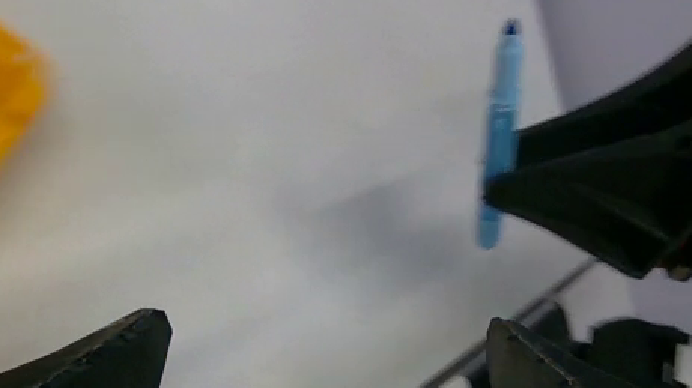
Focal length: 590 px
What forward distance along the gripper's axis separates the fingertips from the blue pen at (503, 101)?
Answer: 0.135 m.
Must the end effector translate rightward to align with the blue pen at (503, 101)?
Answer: yes
